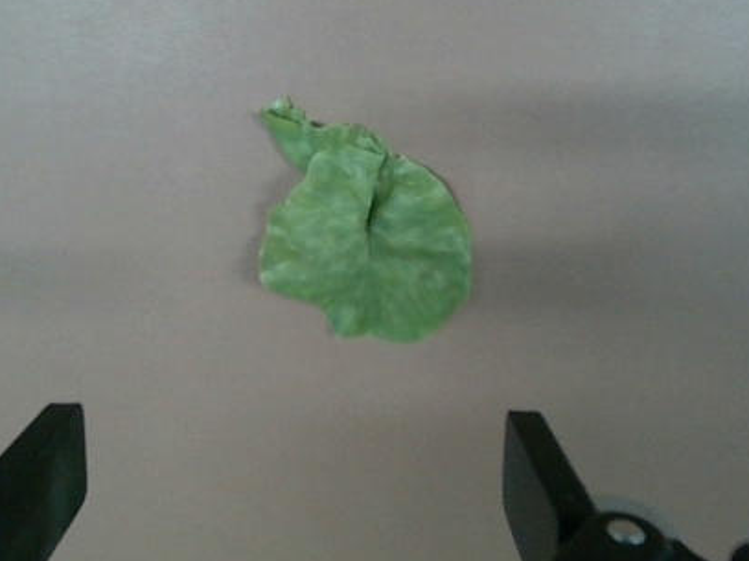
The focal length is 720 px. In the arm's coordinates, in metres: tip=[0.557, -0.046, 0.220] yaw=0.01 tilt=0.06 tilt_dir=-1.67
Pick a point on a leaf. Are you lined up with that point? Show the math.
Leaf: pixel (365, 241)
Spot straight below the gripper: (323, 238)
Offset right in the image ≈ 0.022 m
Offset up in the image ≈ -0.002 m
Image right, in the arm's axes = (cos(yaw), sin(yaw)) = (cos(0.01), sin(0.01)) = (1.000, 0.010)
Image up, in the arm's axes = (-sin(yaw), cos(yaw)) = (-0.010, 1.000)
Move = offset right · image right + offset up · image up = 0.022 · (1.000, 0.010) + (-0.002) · (-0.010, 1.000) = (0.022, -0.002) m
New position = tip + move = (0.557, -0.046) + (0.022, -0.002) = (0.579, -0.048) m
Distance to move = √(0.022² + (-0.002)²) = 0.022 m
Lined up (within 0.02 m)? 0.022 ≥ 0.02, so no
